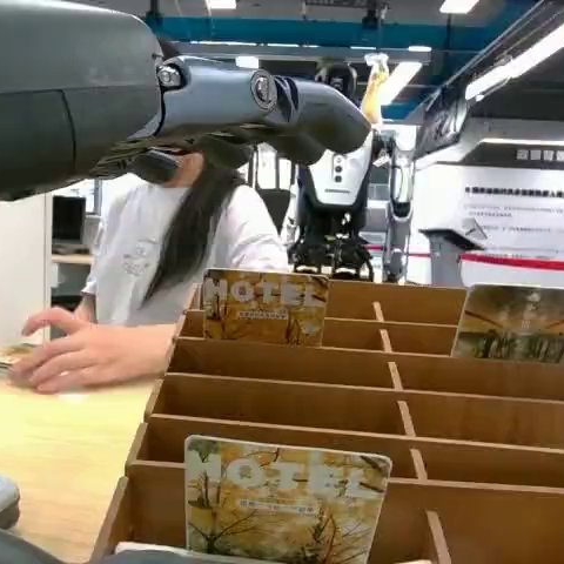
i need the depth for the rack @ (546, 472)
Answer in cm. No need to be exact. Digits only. 17
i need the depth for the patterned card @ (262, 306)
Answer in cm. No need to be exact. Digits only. 22
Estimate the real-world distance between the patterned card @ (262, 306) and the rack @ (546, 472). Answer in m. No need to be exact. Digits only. 0.12
